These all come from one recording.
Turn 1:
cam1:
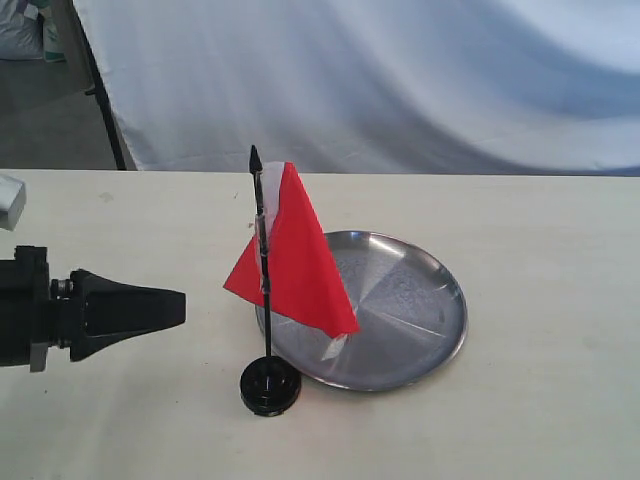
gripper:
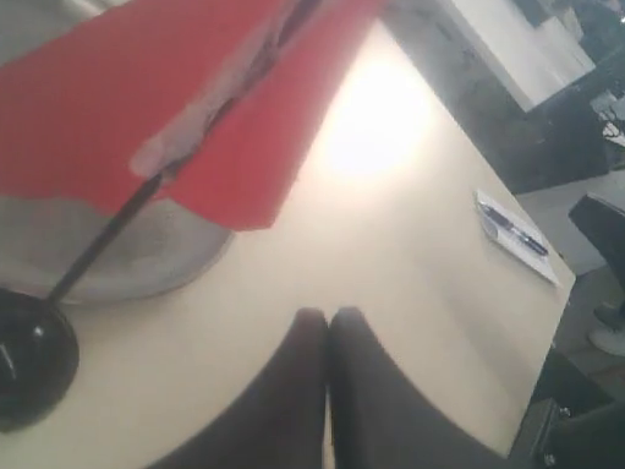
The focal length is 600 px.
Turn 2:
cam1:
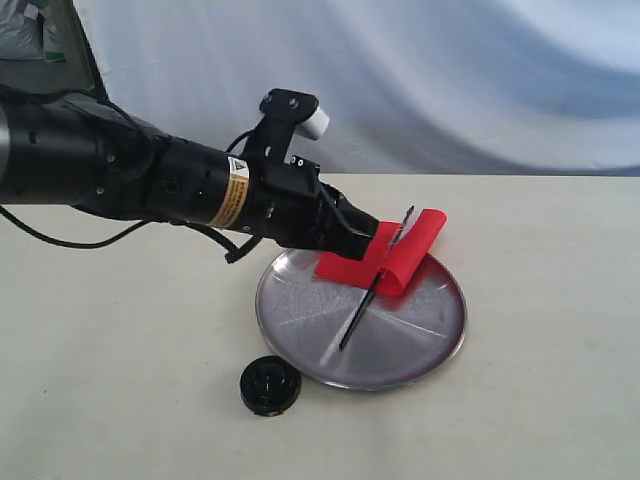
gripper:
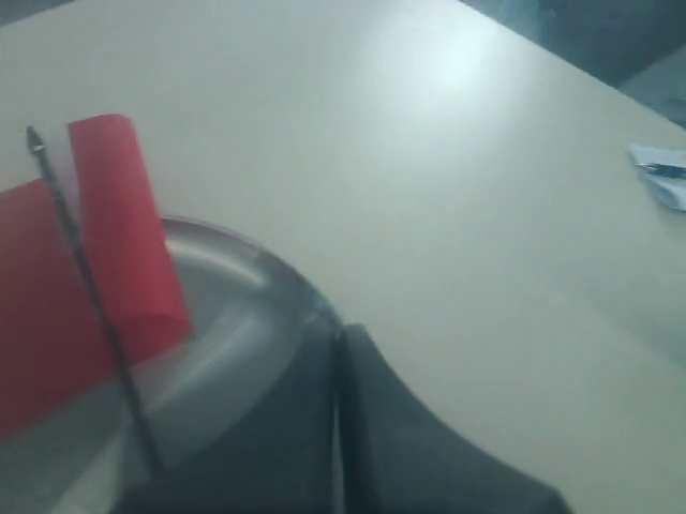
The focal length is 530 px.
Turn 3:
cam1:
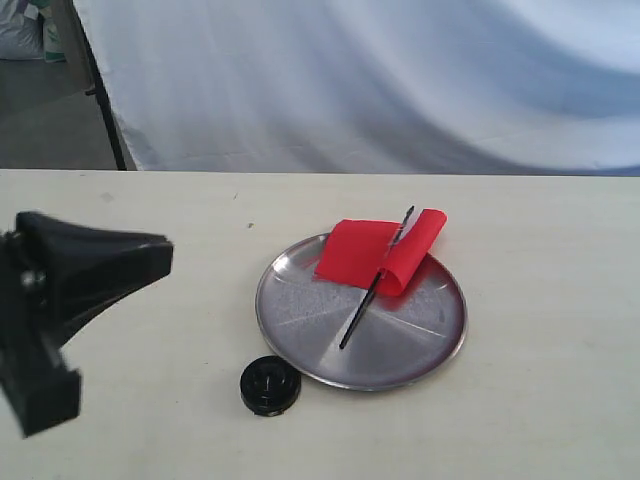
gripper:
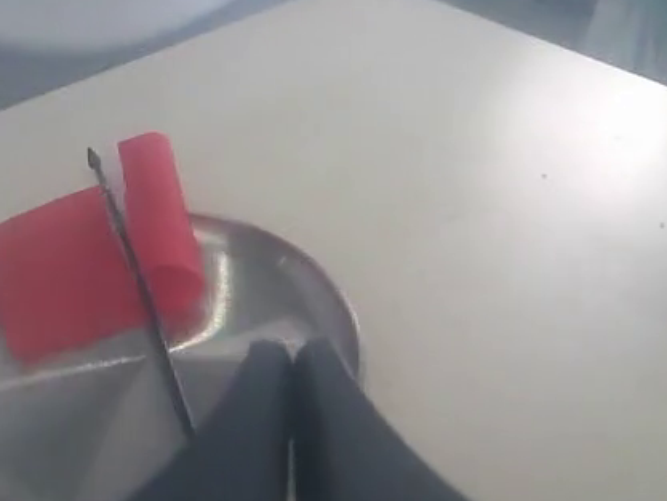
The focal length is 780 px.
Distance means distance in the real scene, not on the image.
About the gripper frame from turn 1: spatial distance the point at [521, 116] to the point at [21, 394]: 129 cm
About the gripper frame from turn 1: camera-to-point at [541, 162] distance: 190 cm
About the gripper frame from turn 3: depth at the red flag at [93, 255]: 55 cm
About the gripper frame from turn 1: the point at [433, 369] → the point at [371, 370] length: 45 cm
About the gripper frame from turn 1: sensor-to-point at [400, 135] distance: 75 cm
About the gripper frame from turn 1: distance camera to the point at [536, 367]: 64 cm
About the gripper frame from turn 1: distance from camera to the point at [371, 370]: 9 cm
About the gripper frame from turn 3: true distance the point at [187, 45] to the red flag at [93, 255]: 41 cm
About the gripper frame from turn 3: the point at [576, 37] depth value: 165 cm
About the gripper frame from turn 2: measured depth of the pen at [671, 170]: 57 cm
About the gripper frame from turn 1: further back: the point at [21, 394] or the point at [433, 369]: the point at [433, 369]
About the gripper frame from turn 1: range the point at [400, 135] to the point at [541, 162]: 131 cm
